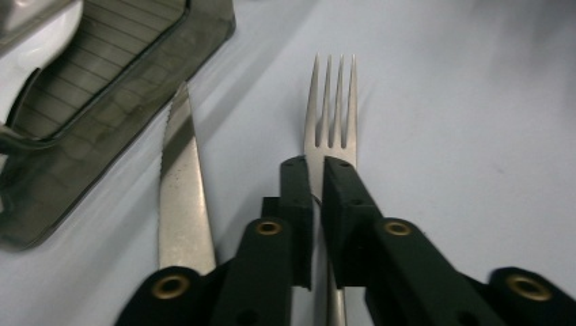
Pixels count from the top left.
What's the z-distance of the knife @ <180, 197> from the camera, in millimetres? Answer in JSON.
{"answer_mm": 120}
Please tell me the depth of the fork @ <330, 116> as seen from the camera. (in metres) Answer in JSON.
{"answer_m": 0.134}
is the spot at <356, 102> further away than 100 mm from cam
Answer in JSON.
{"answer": true}
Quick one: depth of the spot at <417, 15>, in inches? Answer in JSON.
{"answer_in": 7.1}
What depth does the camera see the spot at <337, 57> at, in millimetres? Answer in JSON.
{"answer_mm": 162}
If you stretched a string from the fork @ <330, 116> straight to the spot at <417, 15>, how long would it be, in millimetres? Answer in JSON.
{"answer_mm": 102}
